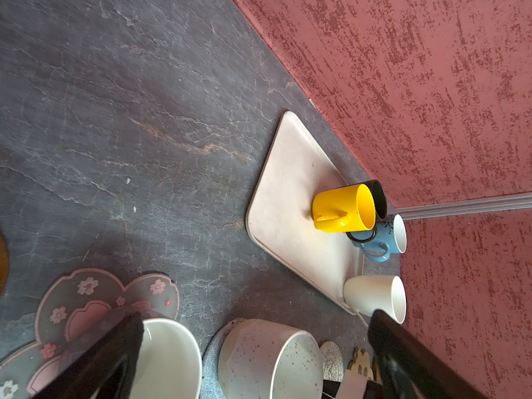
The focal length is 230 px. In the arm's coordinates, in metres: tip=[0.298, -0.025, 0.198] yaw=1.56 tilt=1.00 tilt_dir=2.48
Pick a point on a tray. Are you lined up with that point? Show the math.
Tray: at (300, 172)
Spot straight below the gripper: (121, 289)
Error right in the image ~ 0.303 m
Error up in the image ~ 0.186 m
Image right, in the arm's axes = (cos(yaw), sin(yaw)) = (cos(1.56), sin(1.56)) = (0.011, 1.000)
Image up, in the arm's axes = (-sin(yaw), cos(yaw)) = (-1.000, 0.011)
Move = error right * image right + error up * image up = 0.303 * (0.011, 1.000) + 0.186 * (-1.000, 0.011) = (-0.183, 0.305) m
Goal = tip + move = (0.298, -0.025) + (-0.183, 0.305) = (0.115, 0.280) m
Distance to move = sqrt((-0.183)**2 + 0.305**2) = 0.356 m
Lined up (within 0.02 m)? 0.356 >= 0.02, so no
